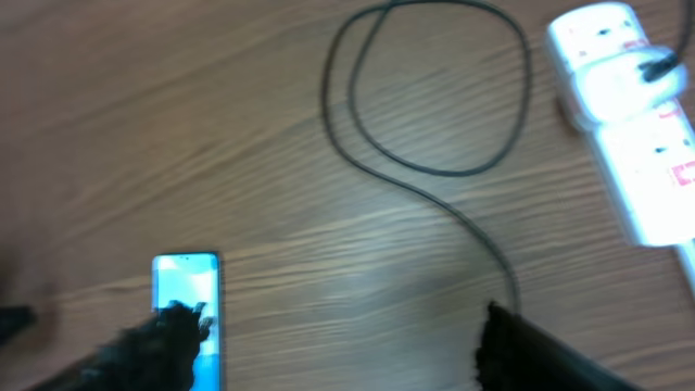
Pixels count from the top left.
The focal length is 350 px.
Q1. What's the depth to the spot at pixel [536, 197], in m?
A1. 0.313

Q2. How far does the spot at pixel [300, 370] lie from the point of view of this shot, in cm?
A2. 33.8

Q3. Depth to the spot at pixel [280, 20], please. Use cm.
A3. 38.8

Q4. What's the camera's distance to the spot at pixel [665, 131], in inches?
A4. 10.8

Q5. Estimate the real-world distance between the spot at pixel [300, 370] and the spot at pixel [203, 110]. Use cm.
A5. 29.5

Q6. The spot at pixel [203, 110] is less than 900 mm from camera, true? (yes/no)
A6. Yes.

